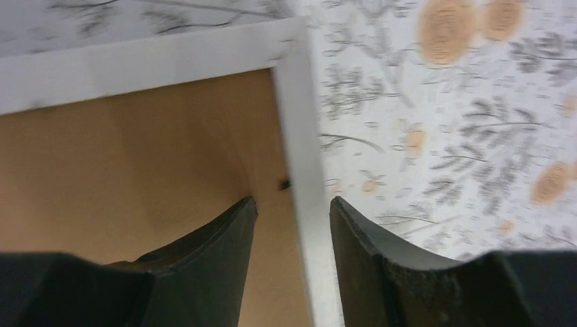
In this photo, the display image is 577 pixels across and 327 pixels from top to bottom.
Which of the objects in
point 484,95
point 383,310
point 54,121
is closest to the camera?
point 383,310

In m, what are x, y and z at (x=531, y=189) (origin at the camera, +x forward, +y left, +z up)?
(0.243, -0.201, -0.019)

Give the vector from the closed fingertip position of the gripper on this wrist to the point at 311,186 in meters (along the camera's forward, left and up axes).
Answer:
(0.011, -0.012, 0.008)

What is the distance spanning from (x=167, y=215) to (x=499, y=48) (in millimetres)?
217

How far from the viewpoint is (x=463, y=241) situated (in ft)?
0.794

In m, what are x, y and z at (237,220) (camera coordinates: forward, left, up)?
(0.114, 0.021, -0.021)

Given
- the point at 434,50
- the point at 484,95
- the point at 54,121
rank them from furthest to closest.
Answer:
the point at 484,95, the point at 434,50, the point at 54,121

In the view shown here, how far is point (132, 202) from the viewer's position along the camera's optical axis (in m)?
0.135

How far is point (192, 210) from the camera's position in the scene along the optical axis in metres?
0.145

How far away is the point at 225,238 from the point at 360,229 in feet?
0.145

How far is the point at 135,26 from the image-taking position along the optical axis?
12.4 centimetres

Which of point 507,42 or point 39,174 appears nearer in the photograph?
point 39,174

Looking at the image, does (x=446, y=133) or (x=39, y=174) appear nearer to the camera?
(x=39, y=174)

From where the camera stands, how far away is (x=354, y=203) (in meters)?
0.194

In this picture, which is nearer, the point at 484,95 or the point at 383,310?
the point at 383,310

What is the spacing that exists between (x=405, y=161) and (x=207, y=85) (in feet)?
0.437

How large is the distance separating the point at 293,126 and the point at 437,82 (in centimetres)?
9.8

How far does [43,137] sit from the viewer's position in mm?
116

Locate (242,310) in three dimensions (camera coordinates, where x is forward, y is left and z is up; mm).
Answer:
(173, 29, -85)

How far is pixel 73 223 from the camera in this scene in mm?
131

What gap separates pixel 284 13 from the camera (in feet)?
0.457

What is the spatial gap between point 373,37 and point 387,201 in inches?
4.16

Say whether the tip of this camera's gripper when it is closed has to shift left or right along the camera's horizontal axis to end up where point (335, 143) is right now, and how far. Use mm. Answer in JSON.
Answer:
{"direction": "right", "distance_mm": 27}

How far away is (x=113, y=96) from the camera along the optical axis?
0.118 metres

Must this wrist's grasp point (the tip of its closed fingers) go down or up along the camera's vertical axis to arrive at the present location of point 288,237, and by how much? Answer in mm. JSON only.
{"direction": "down", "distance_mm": 21}

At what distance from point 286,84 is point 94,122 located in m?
0.083

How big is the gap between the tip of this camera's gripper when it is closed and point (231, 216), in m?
0.042
